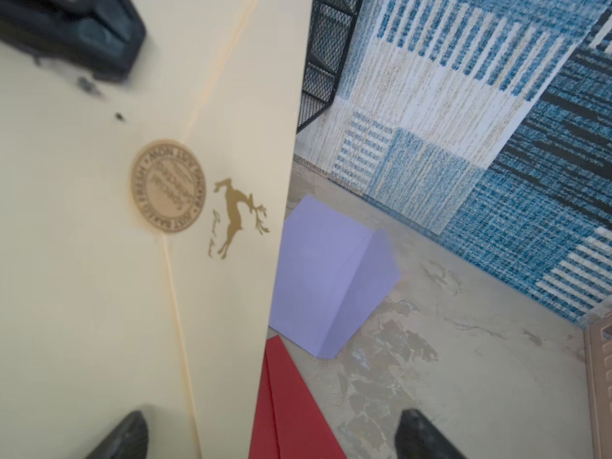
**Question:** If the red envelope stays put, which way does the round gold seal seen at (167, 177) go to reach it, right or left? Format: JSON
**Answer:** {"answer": "right"}

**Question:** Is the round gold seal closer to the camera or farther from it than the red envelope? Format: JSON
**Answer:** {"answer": "closer"}

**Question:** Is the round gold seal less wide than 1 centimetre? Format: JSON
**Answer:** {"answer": false}

